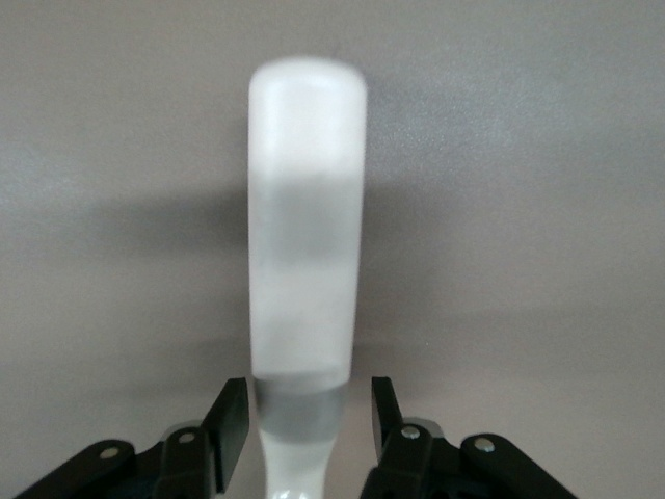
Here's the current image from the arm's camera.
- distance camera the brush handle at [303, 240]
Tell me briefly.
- 134 mm, roughly.
